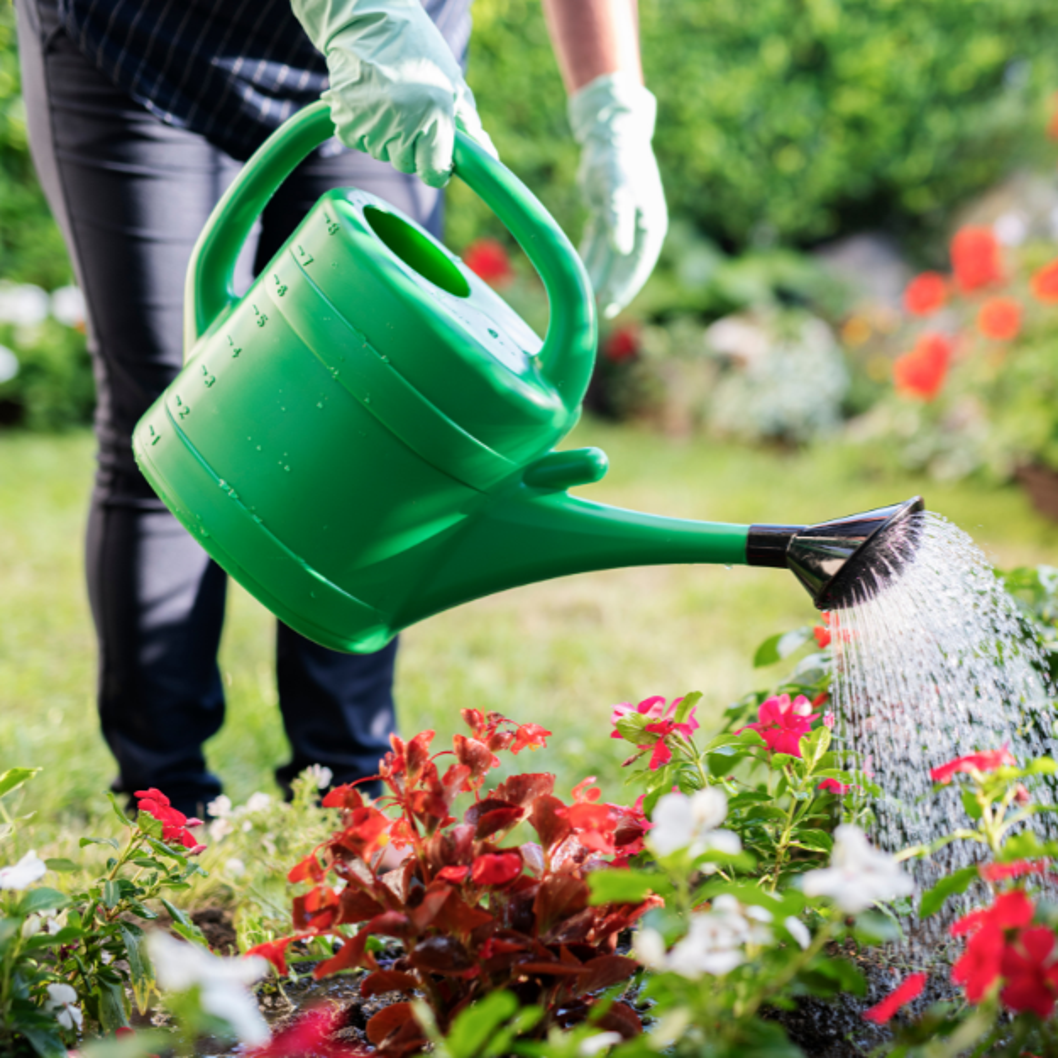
The watering can handle at (x=479, y=180) lies at roughly 1122 millimetres from the camera.
The direct distance between the watering can handle at (x=479, y=180) and the red leafed plant at (x=471, y=886) works out to 490 millimetres.
The estimated depth of the metal sprinkler head at (x=842, y=552) from the camera is 1077 millimetres.
